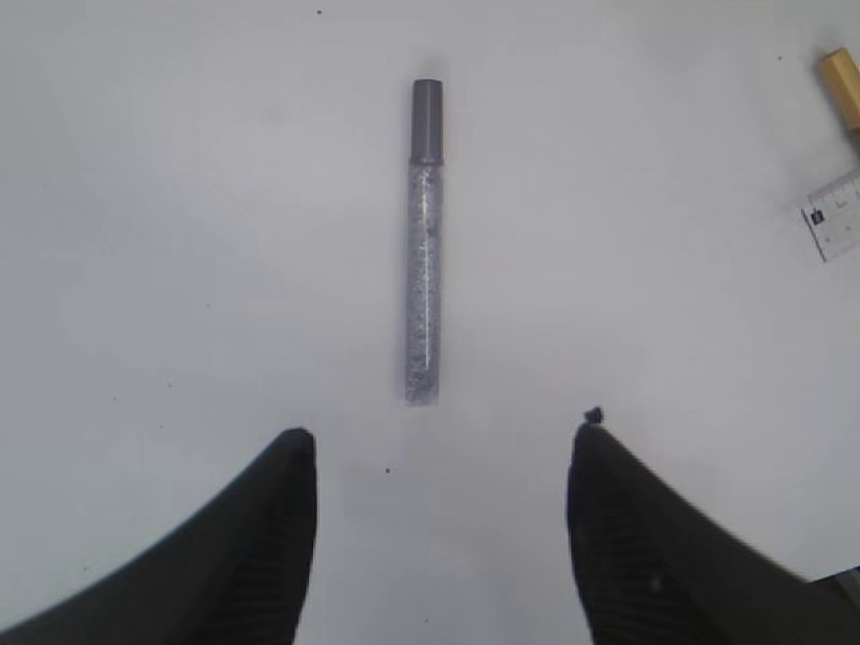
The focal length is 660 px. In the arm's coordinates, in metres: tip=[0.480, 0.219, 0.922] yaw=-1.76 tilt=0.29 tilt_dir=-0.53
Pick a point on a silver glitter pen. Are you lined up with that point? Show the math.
Silver glitter pen: at (425, 161)
Spot straight below the gripper: (402, 352)
Error right in the picture ≈ 0.008 m
Error up in the picture ≈ 0.076 m
Picture right, in the arm's axes = (cos(yaw), sin(yaw)) = (cos(-1.76), sin(-1.76)) = (-0.188, -0.982)
Picture up, in the arm's axes = (-sin(yaw), cos(yaw)) = (0.982, -0.188)
Move = error right × picture right + error up × picture up = 0.008 × (-0.188, -0.982) + 0.076 × (0.982, -0.188) = (0.073, -0.022) m
New position = tip + move = (0.480, 0.219) + (0.073, -0.022) = (0.553, 0.197) m
Length of the move = √(0.073² + (-0.022)²) = 0.076 m
Lined up (within 0.02 m)? 0.076 ≥ 0.02, so no
